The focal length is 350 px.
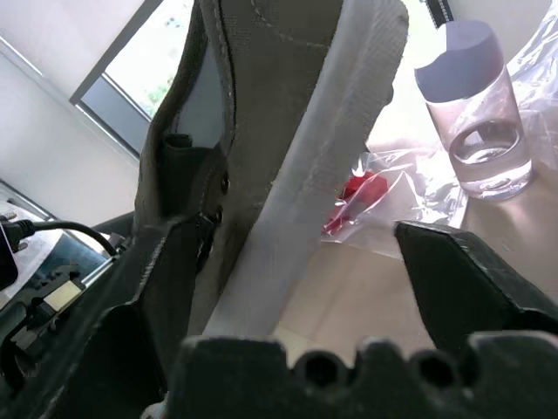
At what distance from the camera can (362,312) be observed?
330mm

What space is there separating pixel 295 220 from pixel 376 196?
12.15 inches

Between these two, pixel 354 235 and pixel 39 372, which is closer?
pixel 39 372

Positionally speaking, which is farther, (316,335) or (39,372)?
(316,335)

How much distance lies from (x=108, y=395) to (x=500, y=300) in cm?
7.2

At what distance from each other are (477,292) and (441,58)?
0.242 metres

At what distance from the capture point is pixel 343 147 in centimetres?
10.9

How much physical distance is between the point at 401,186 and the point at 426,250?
1.064 ft

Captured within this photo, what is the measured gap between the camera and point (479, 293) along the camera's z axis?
6.6 cm

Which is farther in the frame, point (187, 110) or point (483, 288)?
point (187, 110)

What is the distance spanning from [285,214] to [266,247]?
0.041 feet

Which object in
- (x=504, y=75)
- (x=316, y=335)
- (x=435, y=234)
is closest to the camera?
(x=435, y=234)

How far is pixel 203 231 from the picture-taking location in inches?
4.45

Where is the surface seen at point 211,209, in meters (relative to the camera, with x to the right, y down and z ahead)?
(-0.022, 0.001, 0.115)

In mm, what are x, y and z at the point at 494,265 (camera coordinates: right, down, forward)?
(43, 12, 67)

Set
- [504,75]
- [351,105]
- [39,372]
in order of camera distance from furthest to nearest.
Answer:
1. [504,75]
2. [351,105]
3. [39,372]

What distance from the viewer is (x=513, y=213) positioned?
0.984ft

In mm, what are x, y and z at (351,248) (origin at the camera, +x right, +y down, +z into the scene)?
(88, 47, 399)

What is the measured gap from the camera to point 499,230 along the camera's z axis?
298 millimetres

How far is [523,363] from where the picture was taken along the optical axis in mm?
49

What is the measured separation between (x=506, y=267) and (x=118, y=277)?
0.245ft

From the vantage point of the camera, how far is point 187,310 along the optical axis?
8.7 cm

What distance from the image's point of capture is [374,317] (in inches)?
12.52
